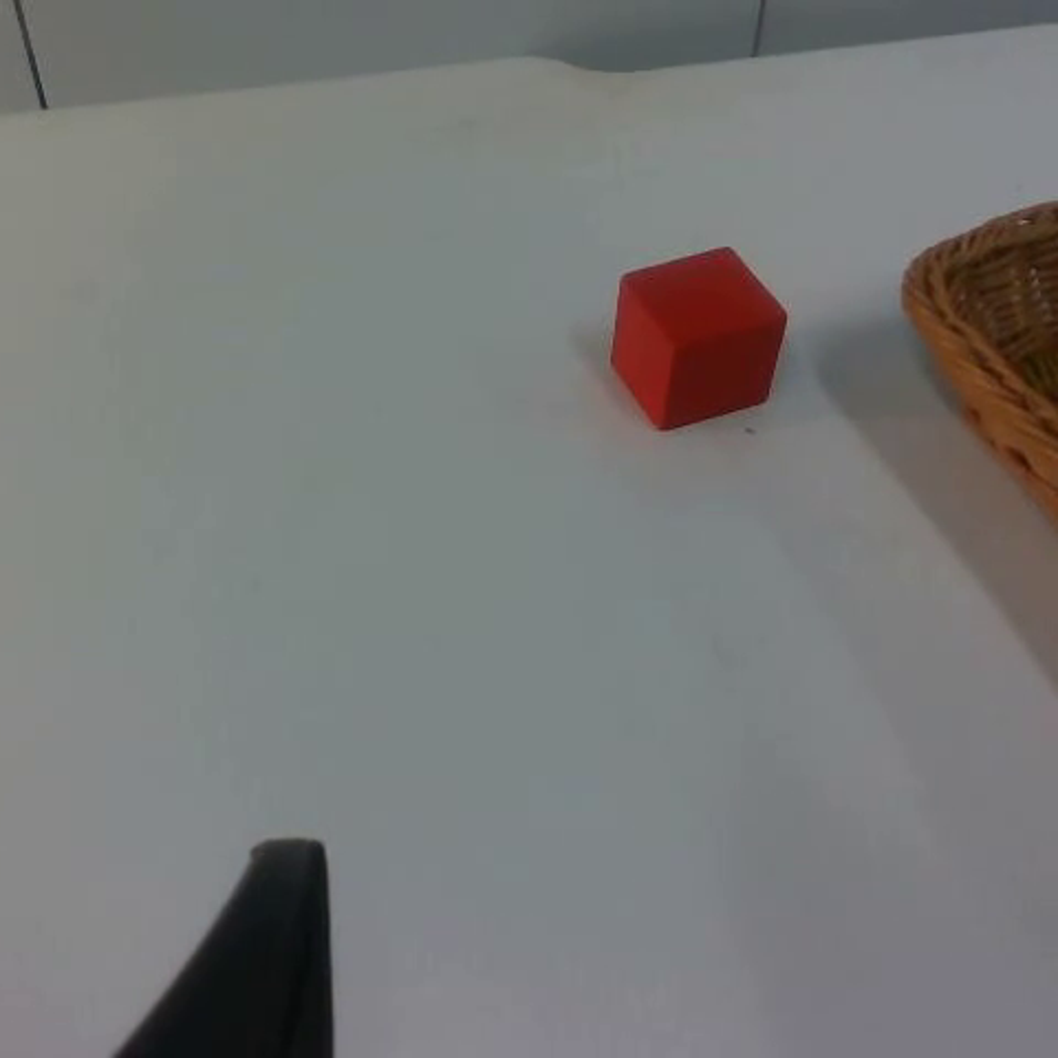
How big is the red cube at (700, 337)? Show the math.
Physical size ~ 7.5 cm
Edges: (610, 362), (785, 314)
Apparent size = sqrt((785 - 610)**2 + (362 - 314)**2) = 181 px
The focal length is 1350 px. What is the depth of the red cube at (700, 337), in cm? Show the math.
Depth = focal length * physical size / apparent size = 1350 * 7.5 / 181 = 55.9 cm
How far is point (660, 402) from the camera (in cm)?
54.9
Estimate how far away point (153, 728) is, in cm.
47.3
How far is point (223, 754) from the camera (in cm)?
46.4
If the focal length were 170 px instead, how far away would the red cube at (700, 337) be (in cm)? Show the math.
Depth = focal length * physical size / apparent size = 170 * 7.5 / 181 = 7.0 cm
